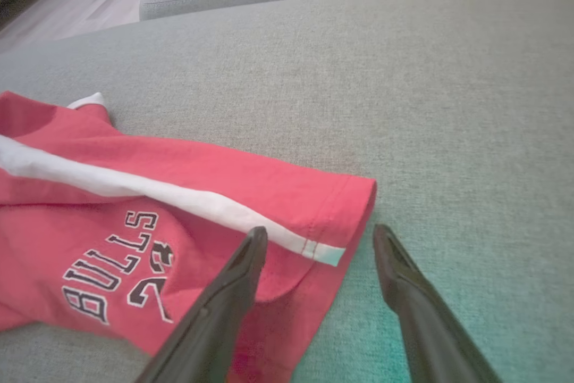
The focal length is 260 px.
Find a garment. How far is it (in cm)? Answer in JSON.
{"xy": [187, 175], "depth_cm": 14.2}
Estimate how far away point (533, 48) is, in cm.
19.0
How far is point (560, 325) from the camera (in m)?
0.11
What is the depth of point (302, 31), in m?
0.23
